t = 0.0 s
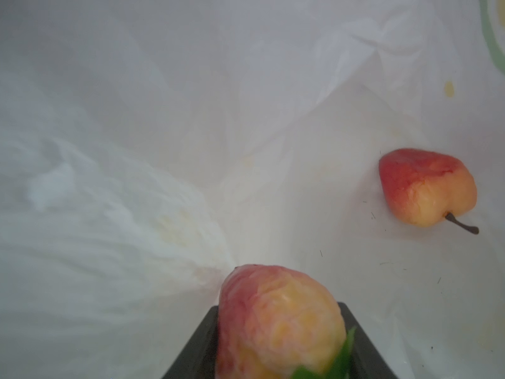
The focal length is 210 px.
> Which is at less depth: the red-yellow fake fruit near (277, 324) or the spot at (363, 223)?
the red-yellow fake fruit near (277, 324)
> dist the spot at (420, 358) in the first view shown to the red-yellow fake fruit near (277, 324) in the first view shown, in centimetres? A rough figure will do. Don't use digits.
seventeen centimetres
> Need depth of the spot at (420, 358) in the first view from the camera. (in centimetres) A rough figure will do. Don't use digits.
fifteen centimetres
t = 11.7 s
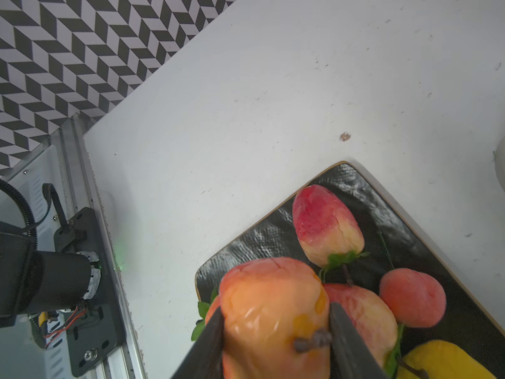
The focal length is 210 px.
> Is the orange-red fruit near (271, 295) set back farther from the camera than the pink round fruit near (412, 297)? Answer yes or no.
no
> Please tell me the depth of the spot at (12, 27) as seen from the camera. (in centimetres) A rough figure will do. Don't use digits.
thirty-two centimetres
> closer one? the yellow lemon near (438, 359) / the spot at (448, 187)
the yellow lemon near (438, 359)
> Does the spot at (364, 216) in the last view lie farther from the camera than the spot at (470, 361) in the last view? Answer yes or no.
yes
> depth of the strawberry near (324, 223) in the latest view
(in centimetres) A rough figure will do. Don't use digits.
seventeen centimetres
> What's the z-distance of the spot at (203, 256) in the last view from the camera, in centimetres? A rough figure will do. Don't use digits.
twenty-five centimetres
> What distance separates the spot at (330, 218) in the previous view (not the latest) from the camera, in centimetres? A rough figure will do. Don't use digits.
twenty centimetres
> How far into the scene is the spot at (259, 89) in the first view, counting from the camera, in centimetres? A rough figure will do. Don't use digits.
twenty-five centimetres
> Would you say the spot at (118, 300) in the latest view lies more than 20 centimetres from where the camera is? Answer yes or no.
yes
